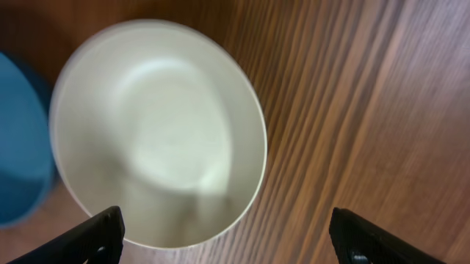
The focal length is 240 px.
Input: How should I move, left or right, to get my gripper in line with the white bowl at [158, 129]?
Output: left
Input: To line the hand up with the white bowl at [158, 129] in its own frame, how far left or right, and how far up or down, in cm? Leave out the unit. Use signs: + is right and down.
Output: -8.0, 3.3
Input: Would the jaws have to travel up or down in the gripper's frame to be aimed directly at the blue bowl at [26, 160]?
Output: down
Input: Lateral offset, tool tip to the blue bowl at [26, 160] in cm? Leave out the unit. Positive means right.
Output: -25.5
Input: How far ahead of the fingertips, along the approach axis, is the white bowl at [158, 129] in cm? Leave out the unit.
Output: 15.9
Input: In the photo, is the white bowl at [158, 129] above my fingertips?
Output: yes
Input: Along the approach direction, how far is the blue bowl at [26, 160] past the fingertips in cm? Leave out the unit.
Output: 17.6
